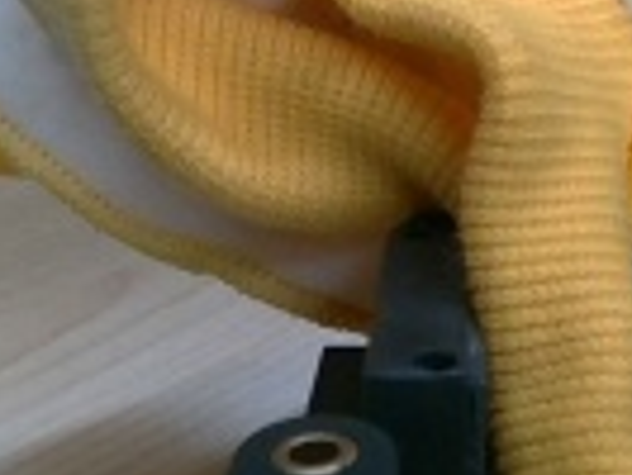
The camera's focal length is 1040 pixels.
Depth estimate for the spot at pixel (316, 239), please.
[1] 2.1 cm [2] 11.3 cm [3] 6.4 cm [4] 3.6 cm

[2] 11.3 cm

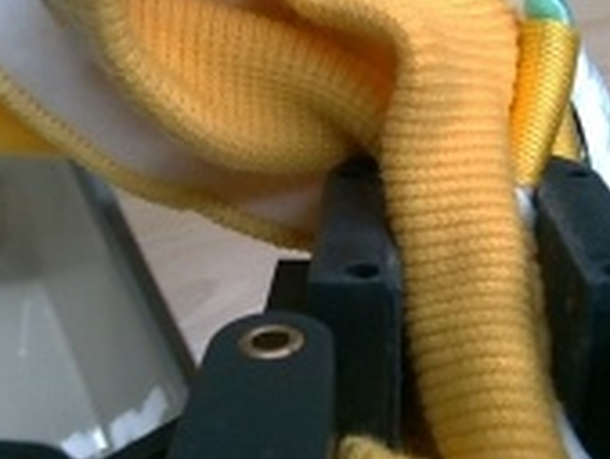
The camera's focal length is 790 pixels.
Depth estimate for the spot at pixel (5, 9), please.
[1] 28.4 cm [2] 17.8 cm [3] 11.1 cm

[3] 11.1 cm

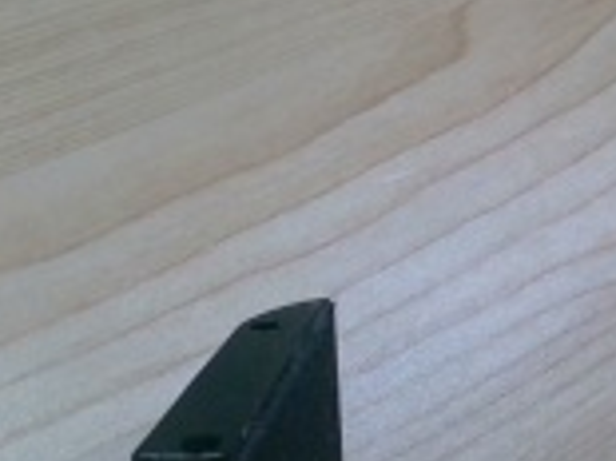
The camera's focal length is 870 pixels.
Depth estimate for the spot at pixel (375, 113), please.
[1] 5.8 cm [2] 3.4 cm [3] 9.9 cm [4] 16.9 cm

[4] 16.9 cm

